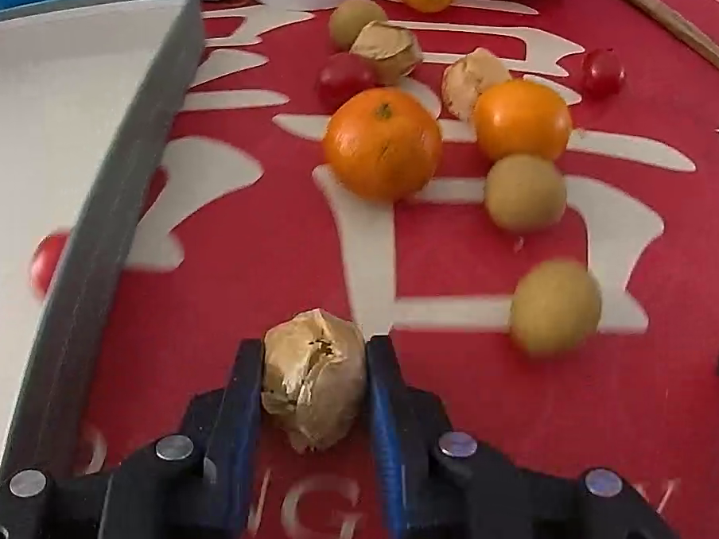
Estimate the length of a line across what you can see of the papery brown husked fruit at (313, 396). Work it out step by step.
Actual size ≈ 3.3 cm
Edges: (313, 309), (313, 450)
Size in the image = 450 − 309 = 141 px
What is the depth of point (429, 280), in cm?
14.4
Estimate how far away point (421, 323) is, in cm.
13.5
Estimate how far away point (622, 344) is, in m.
0.13
